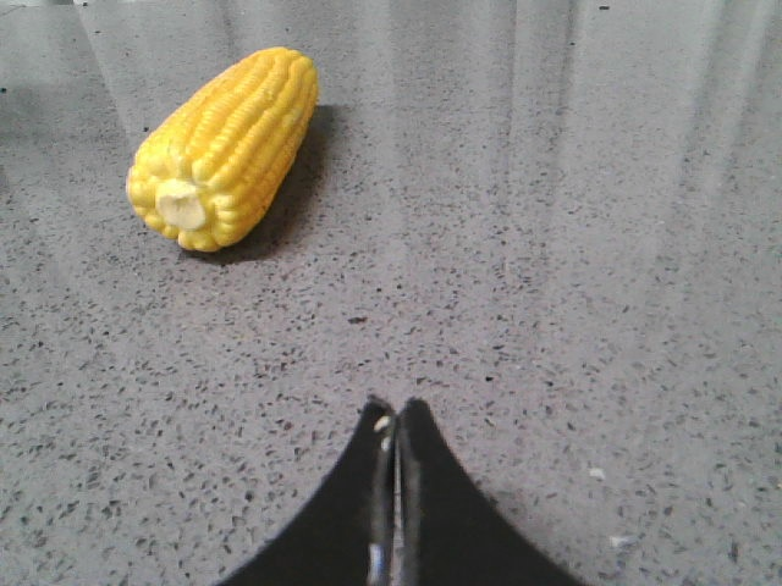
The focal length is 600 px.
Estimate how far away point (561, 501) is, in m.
0.15
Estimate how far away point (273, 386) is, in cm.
18.1
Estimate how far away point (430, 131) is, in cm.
32.4
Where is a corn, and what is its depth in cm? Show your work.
Position in the image: (208, 173)
Edges: (188, 102), (277, 190)
Span in pixels = √((277 − 188)² + (190 − 102)²) = 125 px
True span ≈ 4.8 cm
Depth = focal length × true span ÷ span in pixels = 600 × 4.8 ÷ 125 = 23.0 cm
